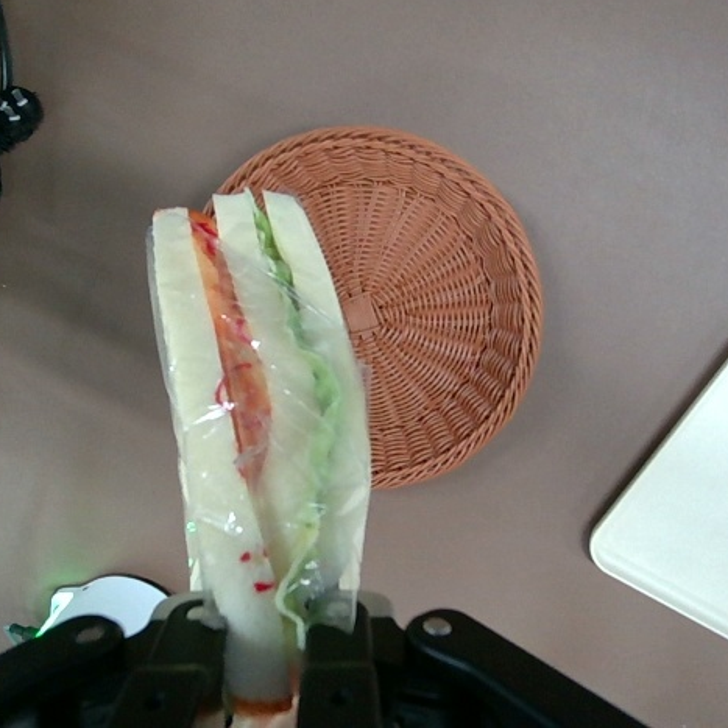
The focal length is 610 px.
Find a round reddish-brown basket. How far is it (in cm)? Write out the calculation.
Location: (423, 243)
Edges: (328, 128), (490, 436)
Apparent span = √((490 - 328)² + (436 - 128)²) = 348 px
Physical span ≈ 27.1 cm
Depth = focal length · physical span / apparent span = 610 · 27.1 / 348 = 47.5 cm
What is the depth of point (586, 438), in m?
0.537
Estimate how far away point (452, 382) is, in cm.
52.6
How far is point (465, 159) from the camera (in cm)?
48.6
